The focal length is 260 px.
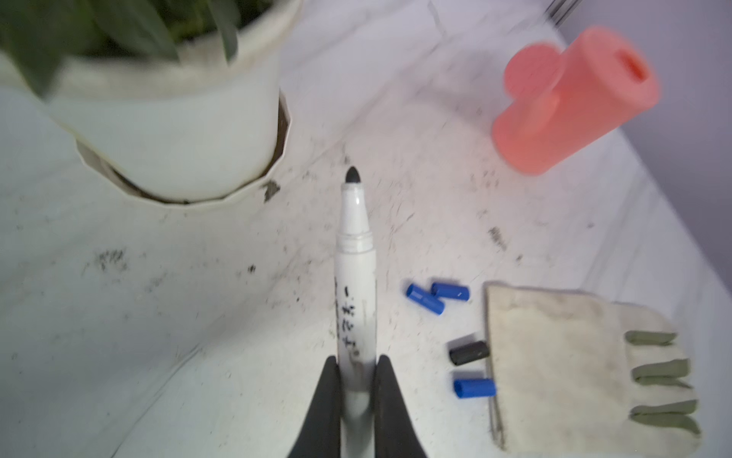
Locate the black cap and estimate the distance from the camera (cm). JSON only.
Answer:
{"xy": [468, 352], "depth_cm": 22.6}

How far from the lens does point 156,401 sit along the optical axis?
0.172m

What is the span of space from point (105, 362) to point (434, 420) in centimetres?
24.4

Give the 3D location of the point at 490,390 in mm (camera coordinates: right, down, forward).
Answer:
(113, 132, 220)

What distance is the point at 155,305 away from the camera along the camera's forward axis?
189 mm

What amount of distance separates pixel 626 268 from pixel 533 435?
0.798ft

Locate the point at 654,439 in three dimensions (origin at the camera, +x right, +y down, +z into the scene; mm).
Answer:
(294, 199, 255)

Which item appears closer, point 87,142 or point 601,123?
point 87,142

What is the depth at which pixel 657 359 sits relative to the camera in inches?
11.26

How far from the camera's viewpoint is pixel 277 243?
8.87 inches

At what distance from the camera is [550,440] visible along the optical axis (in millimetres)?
230

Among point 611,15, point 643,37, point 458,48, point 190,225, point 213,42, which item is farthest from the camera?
point 611,15

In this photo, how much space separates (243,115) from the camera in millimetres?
153

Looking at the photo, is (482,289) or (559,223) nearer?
(482,289)

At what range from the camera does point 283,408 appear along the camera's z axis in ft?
0.617

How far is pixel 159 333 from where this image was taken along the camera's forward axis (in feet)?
0.604

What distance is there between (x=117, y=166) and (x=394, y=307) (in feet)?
0.738

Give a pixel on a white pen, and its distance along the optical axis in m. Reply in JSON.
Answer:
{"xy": [355, 278], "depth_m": 0.078}

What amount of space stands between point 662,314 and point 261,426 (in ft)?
1.520
